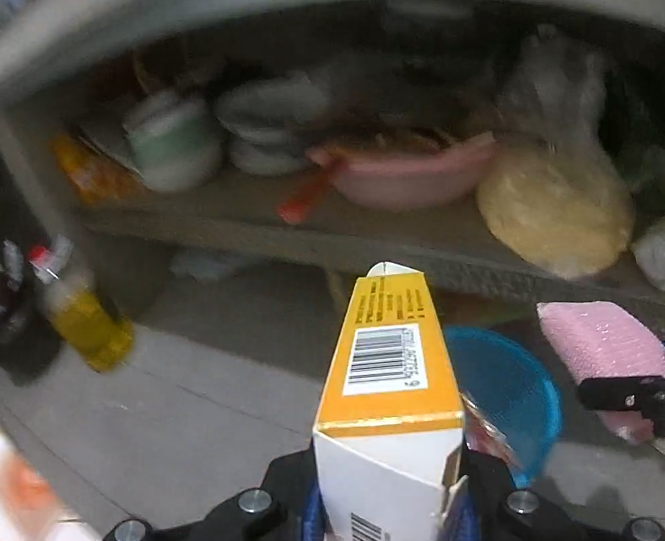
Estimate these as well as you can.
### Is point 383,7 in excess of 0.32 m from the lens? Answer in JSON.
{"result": true}

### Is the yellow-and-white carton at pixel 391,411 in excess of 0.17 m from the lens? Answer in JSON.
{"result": false}

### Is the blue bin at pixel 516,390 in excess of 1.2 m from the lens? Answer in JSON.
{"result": false}

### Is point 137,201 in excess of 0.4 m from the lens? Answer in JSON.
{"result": true}

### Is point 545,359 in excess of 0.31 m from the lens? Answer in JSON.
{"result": true}

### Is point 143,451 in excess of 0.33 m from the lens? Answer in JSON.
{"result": true}

